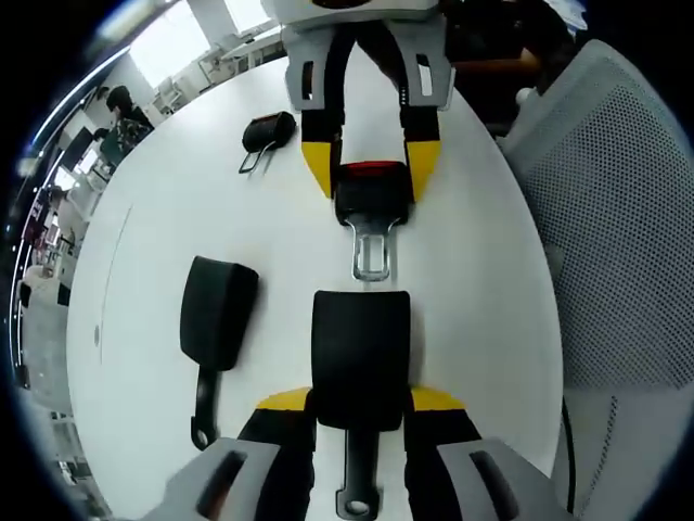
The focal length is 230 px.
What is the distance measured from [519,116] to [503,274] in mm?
172

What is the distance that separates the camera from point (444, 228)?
0.147m

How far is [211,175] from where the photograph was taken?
8.14 inches

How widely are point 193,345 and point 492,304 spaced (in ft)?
0.661

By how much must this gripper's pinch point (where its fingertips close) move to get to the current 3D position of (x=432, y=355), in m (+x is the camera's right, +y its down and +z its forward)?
(0.040, -0.012, 0.009)

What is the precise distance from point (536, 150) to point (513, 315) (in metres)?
0.159

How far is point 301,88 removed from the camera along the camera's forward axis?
0.104 m

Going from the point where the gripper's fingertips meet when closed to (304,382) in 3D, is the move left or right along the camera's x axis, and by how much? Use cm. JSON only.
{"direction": "left", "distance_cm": 3.7}

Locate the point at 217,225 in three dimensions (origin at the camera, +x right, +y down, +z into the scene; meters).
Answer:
(-0.129, -0.047, 0.179)

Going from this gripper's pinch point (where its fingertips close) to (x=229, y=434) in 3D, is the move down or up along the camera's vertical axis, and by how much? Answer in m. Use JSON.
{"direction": "down", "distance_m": 0.061}

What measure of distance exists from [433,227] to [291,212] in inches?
4.19

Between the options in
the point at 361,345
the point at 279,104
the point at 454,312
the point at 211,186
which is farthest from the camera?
the point at 279,104

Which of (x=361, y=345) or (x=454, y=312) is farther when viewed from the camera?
(x=454, y=312)

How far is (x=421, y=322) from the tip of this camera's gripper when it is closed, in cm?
4.9

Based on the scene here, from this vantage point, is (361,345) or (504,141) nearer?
(361,345)

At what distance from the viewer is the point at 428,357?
12.4cm

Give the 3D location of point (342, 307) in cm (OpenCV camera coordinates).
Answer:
(-0.7, 1.5, 11.0)

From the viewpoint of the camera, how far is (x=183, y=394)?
0.444 feet

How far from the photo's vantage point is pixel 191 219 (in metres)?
0.190

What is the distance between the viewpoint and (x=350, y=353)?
103 millimetres

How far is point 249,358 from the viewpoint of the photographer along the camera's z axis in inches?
5.45

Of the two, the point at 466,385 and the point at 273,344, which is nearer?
the point at 466,385

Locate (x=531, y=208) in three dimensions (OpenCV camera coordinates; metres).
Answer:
(0.164, -0.063, 0.163)

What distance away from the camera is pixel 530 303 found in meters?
0.122

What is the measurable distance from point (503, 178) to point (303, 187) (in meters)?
0.170

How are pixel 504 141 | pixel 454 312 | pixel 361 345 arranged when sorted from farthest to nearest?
pixel 504 141 → pixel 454 312 → pixel 361 345
